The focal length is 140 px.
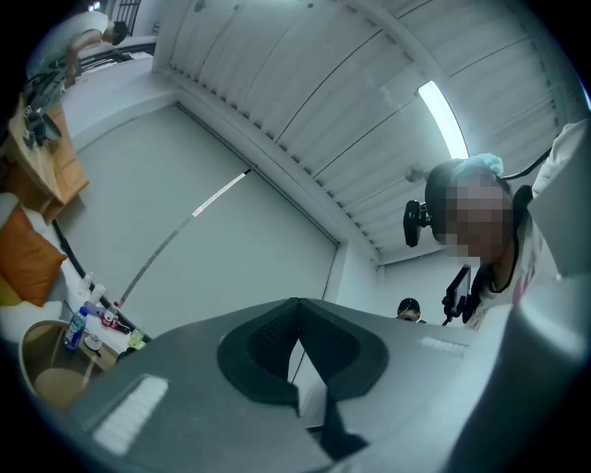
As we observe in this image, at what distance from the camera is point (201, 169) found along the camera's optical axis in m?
1.265

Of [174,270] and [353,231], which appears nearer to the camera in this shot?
[174,270]

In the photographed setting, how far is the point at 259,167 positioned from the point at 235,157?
1.080 ft

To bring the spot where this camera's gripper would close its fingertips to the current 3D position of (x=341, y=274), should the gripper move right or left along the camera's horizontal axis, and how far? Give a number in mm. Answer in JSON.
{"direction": "right", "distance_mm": 595}

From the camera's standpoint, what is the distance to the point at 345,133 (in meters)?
1.336

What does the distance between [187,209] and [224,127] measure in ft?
3.923

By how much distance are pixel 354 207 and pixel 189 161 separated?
2236mm

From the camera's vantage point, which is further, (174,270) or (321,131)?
(321,131)

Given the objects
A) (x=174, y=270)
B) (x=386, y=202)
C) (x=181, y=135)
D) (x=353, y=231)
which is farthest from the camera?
(x=353, y=231)

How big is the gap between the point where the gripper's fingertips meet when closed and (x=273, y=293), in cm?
135.8

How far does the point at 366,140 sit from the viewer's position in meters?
1.312

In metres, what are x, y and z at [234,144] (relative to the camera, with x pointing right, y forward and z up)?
(-0.821, 1.579, 1.171)

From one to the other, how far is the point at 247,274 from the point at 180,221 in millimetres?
779

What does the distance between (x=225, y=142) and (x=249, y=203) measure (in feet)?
3.132

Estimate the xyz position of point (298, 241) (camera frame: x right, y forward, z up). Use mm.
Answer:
(33, 1757, -110)

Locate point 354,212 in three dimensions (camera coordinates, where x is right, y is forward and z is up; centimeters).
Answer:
(91.5, 209.7, 31.6)

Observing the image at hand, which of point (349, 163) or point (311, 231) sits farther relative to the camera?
point (311, 231)

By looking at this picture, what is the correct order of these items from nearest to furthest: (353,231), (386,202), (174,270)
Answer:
(174,270)
(386,202)
(353,231)

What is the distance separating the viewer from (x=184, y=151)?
1182 millimetres

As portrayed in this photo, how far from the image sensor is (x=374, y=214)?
6.472 feet

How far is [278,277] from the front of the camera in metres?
1.421

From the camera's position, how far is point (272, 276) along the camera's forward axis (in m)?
1.384

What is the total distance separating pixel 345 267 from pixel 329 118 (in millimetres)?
1874

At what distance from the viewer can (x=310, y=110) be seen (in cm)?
126.4

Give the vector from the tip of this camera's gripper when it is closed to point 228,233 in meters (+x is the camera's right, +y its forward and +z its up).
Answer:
(-0.653, 1.147, 0.050)

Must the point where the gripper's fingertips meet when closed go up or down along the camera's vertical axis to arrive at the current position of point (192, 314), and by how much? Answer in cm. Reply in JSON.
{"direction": "down", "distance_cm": 58.2}

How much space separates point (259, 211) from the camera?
154.5cm
